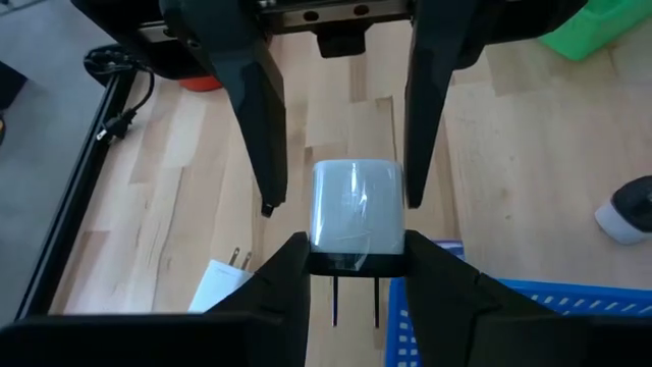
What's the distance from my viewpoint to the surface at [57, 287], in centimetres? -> 34.6 cm
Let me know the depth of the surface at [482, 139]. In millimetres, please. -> 269 mm
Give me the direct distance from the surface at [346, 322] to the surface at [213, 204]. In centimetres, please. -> 17.4 cm
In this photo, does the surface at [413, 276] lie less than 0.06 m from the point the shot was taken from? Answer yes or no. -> no
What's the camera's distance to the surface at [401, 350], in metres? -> 0.183 m
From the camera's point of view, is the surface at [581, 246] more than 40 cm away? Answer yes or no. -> no
